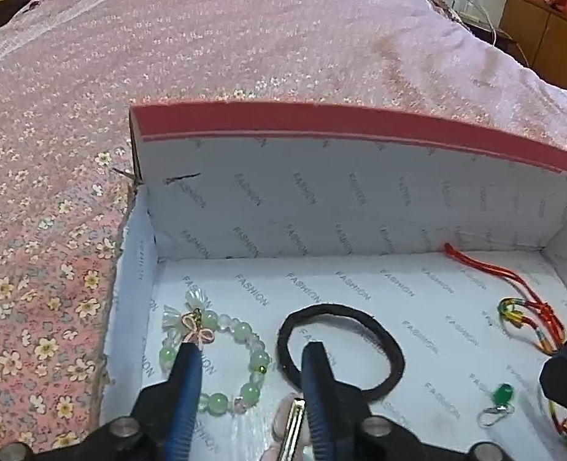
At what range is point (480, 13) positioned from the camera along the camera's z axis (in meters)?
1.569

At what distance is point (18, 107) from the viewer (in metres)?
0.302

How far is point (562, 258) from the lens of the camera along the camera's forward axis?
8.61 inches

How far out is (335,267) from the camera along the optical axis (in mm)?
200

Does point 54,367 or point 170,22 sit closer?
point 54,367

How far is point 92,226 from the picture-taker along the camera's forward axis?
19.2 cm

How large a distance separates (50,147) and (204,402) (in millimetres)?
231

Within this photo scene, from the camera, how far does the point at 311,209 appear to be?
0.606ft

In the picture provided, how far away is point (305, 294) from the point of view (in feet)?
0.607

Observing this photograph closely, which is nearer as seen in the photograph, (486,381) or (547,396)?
(547,396)

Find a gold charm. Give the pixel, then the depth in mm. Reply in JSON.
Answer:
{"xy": [513, 317], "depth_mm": 183}

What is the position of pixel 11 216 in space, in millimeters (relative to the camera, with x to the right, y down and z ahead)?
(-169, -13, 192)

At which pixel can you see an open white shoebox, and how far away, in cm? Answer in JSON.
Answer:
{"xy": [316, 192], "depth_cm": 17.7}

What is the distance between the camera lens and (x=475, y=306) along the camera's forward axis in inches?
7.53

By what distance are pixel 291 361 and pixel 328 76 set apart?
1.136 feet

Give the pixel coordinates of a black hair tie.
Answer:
[383, 345]

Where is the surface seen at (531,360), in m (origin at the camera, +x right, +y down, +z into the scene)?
(0.139, 0.067, 0.166)

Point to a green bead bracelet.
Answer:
[248, 339]

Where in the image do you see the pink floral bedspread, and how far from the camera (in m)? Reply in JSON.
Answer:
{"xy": [193, 45], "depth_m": 0.458}

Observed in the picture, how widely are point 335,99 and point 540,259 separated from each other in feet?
0.775

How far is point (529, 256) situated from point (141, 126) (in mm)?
259

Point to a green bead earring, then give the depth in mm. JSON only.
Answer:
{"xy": [501, 398], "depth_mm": 144}
